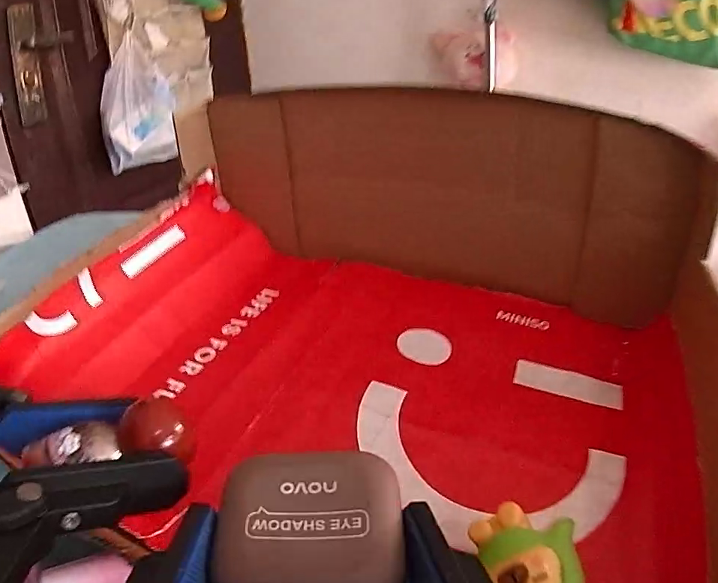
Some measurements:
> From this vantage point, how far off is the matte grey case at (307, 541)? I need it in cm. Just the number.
9.4
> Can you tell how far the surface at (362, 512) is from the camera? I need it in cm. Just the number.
10.1
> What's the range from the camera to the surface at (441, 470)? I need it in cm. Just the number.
18.7
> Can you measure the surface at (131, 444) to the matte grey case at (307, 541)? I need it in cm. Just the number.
6.4
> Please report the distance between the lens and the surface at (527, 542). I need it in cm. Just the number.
12.2
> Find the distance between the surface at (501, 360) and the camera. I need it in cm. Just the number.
25.3
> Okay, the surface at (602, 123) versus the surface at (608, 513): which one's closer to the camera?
surface at (608, 513)
